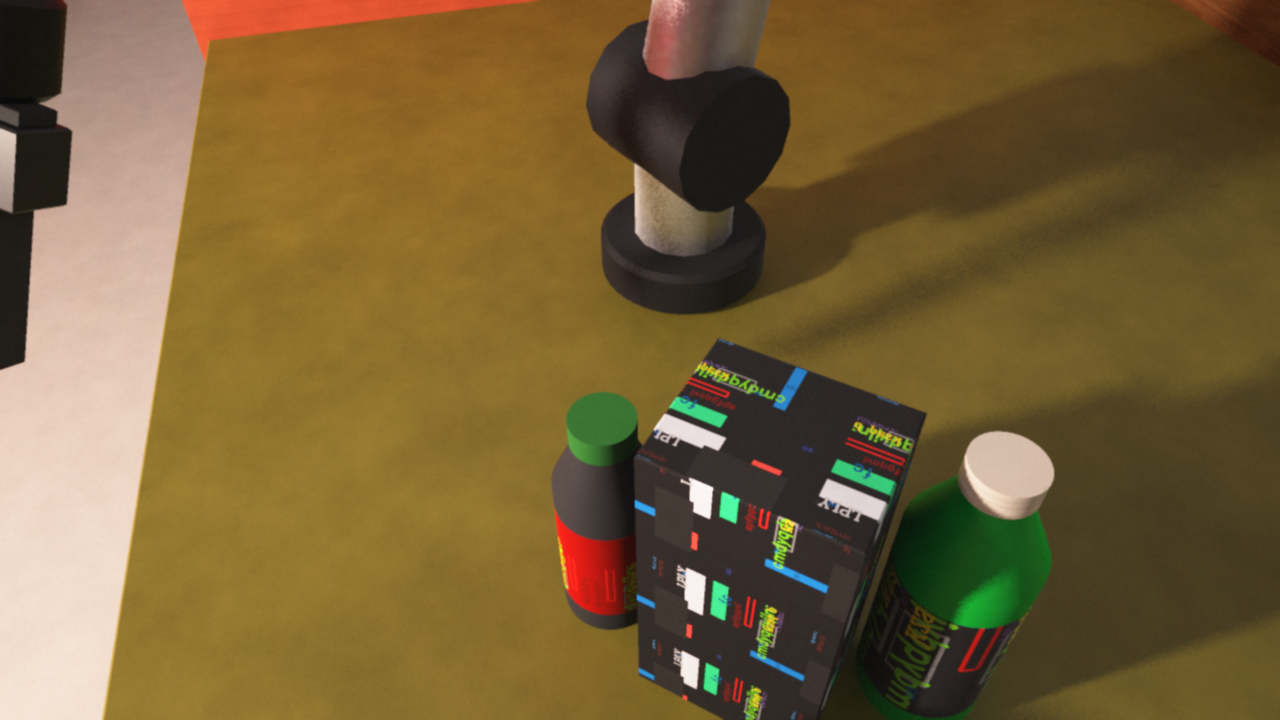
**Looking at this photo, what's the depth of the box near (762, 531)?**
305 mm

**Could you estimate how far the bottle near (957, 583) is from the camera?**
335 mm

**Which lies at the greater depth: point (1242, 204) or point (613, 663)?**
point (1242, 204)

**For this photo, is point (843, 609) or point (256, 242) closer to the camera?**
point (843, 609)

**Give me the direct distance from the box near (762, 531) to point (953, 56).**
732 mm

